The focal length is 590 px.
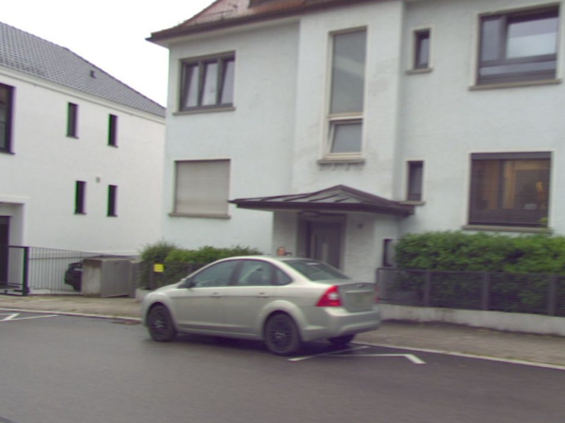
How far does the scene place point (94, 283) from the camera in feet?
69.3

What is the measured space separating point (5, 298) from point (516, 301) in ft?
51.1

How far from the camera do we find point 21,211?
23014mm

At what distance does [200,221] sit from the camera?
17.7 m

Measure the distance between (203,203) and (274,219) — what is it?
152 inches

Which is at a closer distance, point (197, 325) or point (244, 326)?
point (244, 326)

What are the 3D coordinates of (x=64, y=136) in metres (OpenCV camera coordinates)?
(-8.30, -2.78, 24.54)

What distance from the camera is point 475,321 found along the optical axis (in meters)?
11.1

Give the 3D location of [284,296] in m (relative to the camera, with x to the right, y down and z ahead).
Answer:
(0.04, 1.23, 8.76)

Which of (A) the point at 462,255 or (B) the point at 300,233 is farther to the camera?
(B) the point at 300,233

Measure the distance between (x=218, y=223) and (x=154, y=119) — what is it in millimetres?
13279

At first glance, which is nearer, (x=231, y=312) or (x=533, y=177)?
(x=231, y=312)

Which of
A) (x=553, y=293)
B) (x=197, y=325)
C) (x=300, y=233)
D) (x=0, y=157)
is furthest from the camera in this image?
(x=0, y=157)

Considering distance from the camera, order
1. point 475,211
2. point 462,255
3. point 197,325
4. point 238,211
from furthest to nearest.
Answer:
point 238,211, point 475,211, point 462,255, point 197,325

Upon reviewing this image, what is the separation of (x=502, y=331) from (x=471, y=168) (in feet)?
12.1

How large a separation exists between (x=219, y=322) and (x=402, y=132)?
6612 millimetres

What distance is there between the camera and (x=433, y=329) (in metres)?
11.1

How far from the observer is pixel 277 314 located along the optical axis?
29.7 feet

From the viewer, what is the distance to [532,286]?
37.8 ft

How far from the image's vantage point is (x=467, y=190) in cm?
1254

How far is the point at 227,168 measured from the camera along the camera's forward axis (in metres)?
17.3

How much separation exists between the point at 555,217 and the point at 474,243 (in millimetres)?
1709

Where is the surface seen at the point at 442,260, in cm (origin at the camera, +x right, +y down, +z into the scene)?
(336, 100, 1198)
